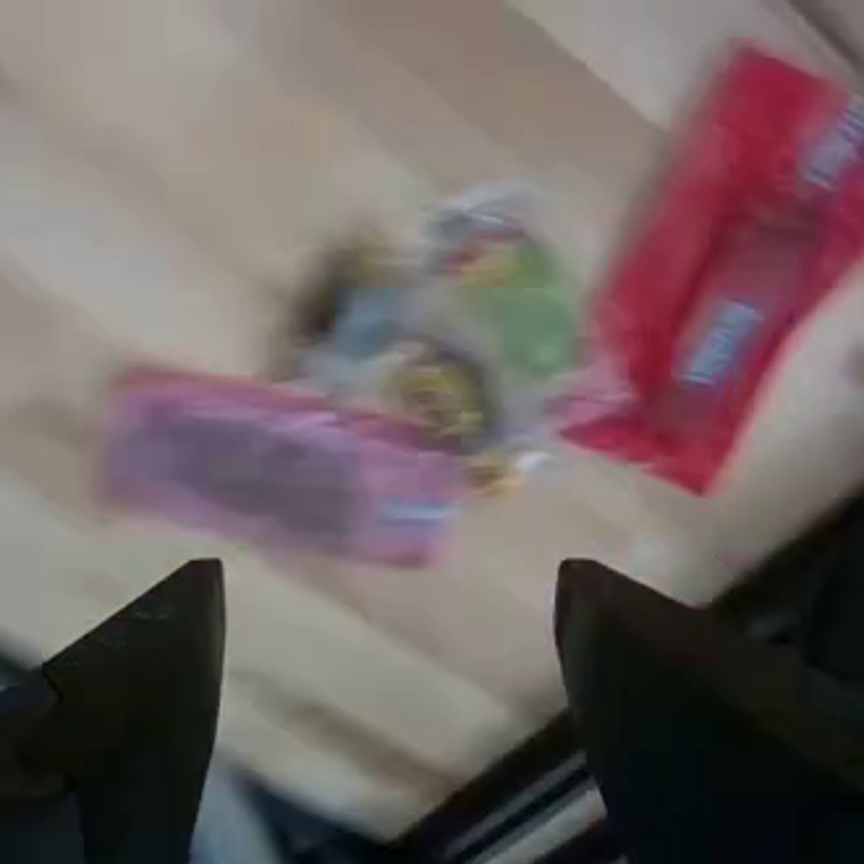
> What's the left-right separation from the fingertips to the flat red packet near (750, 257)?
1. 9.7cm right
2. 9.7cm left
1
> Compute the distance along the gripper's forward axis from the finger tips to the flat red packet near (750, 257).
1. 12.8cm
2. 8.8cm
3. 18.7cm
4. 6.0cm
1
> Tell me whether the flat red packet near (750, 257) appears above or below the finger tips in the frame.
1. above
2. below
1
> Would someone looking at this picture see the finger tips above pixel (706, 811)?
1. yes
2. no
1
